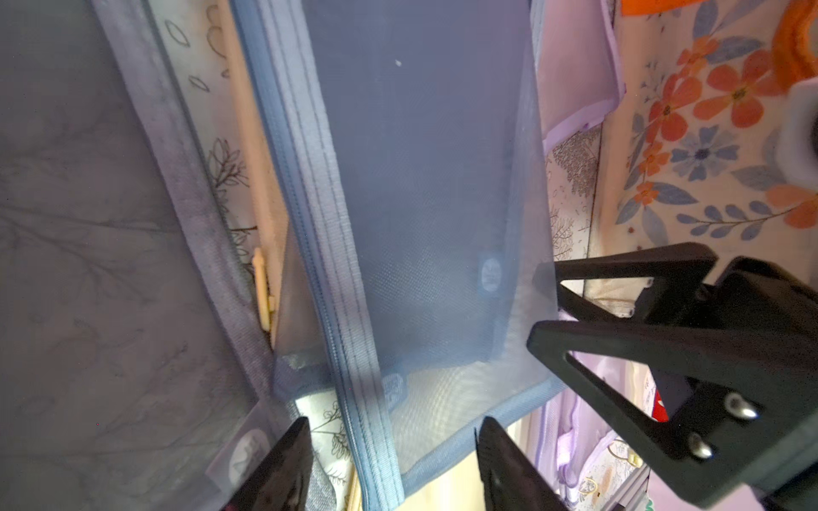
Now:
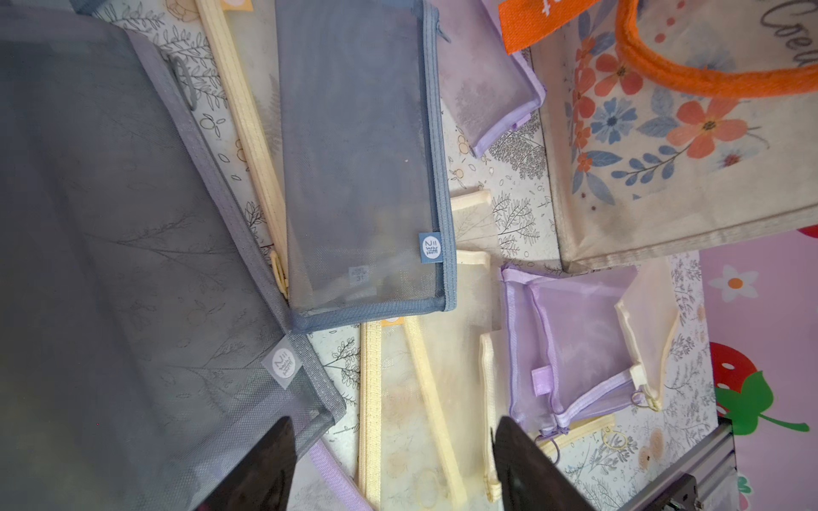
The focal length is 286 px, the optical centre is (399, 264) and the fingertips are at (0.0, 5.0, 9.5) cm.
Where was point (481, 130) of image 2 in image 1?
[552, 120]
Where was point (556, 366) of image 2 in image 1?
[577, 429]
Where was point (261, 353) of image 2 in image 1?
[207, 420]
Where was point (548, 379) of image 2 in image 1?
[569, 446]
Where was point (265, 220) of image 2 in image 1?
[247, 183]
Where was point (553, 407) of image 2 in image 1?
[566, 476]
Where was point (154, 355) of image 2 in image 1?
out of view
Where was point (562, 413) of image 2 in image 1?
[574, 486]
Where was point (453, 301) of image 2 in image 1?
[501, 354]
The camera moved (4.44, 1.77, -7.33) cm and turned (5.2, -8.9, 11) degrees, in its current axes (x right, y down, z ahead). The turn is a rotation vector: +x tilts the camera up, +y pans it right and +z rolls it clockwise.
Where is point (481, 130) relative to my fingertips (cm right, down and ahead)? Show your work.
Same point in image 1: (552, 120)
Lens distortion: small
With the camera's turn undone = (552, 120) rotated by (-5.2, 8.9, -11) degrees = (575, 108)
Disparity in x = 575 - 481 = 94 px
Pixels from centre = 575 - 399 = 176 px
Depth = (focal length · move right - pixels from centre · move ahead) / disparity = (286 · 4.44 - 176 · (-7.33)) / 94 = (1269.84 - (-1290.08)) / 94 = 2559.92 / 94 = 27.2 cm
Right of the camera ≈ 7.8 cm
Down from the camera ≈ -12.0 cm
Offset = (right, down, depth) - fingertips = (7.8, -12.0, 27.2) - (0.0, 5.0, 9.5) = (7.8, -17.0, 17.7) cm
Would the fingertips close on that exact spot? no
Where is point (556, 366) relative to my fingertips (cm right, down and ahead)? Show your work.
Same point in image 1: (577, 429)
Lens distortion: small
With the camera's turn undone = (577, 429) rotated by (-5.2, 8.9, -11) degrees = (698, 441)
Disparity in x = 698 - 556 = 142 px
Pixels from centre = 698 - 399 = 299 px
Depth = (focal length · move right - pixels from centre · move ahead) / disparity = (286 · 4.44 - 299 · (-7.33)) / 142 = (1269.84 - (-2191.67)) / 142 = 3461.51 / 142 = 24.4 cm
Right of the camera ≈ 13.4 cm
Down from the camera ≈ 8.1 cm
Offset = (right, down, depth) - fingertips = (13.4, 8.1, 24.4) - (0.0, 5.0, 9.5) = (13.4, 3.1, 14.9) cm
Would the fingertips close on that exact spot? no
